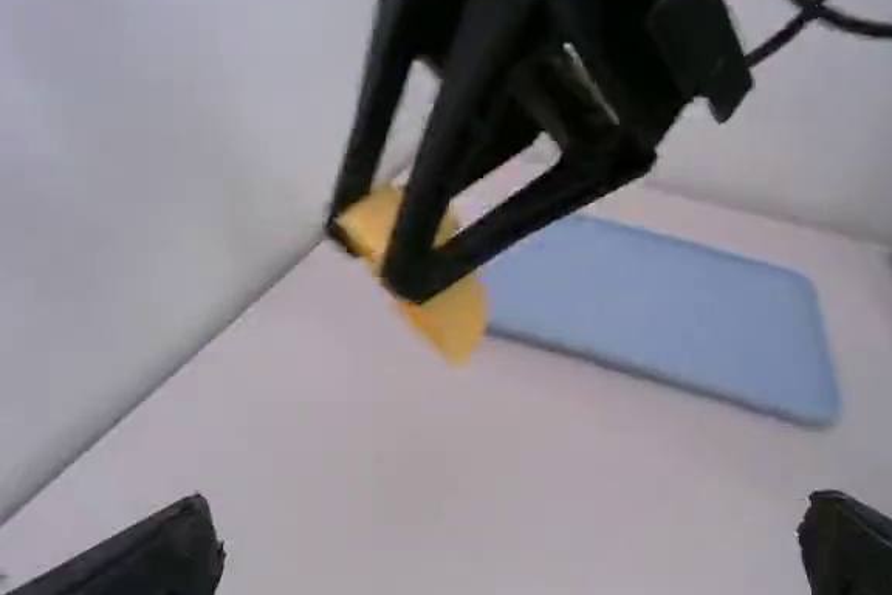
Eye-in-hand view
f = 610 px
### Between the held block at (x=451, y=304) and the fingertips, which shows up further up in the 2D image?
The held block at (x=451, y=304)

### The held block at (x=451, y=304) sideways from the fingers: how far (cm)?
Left by 2 cm

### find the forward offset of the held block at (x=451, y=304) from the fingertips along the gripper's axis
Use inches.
4 in

